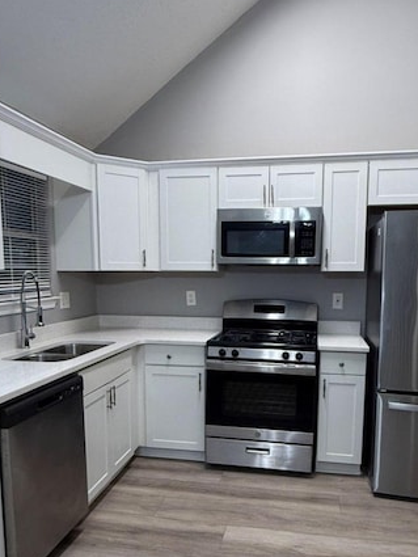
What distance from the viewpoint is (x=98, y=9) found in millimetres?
2624

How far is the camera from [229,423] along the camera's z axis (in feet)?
9.73

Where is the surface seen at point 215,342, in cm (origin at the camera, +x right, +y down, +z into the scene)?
(5, 48, 302)

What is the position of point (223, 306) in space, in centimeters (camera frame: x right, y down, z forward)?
(13, 26, 360)

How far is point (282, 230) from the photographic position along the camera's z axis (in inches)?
123

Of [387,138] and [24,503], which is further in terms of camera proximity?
[387,138]

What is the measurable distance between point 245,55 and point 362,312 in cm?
222

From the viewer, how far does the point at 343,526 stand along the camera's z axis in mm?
2267

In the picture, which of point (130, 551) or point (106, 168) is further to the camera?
point (106, 168)

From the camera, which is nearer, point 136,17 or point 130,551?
point 130,551

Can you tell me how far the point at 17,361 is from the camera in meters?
2.48

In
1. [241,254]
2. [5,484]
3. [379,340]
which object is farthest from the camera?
[241,254]

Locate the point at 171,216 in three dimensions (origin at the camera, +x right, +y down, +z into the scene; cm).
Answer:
(-28, -45, 345)

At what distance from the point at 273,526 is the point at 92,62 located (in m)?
3.03

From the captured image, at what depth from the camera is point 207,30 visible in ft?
11.3

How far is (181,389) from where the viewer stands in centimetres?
310

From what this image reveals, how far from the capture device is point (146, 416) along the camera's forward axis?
3177mm

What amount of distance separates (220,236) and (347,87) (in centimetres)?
151

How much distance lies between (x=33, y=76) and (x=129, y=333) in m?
1.83

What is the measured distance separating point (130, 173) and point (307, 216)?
1376 millimetres

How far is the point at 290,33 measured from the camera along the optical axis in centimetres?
352

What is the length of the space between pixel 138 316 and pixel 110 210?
3.23 feet

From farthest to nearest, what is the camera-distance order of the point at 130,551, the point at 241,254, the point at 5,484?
1. the point at 241,254
2. the point at 130,551
3. the point at 5,484
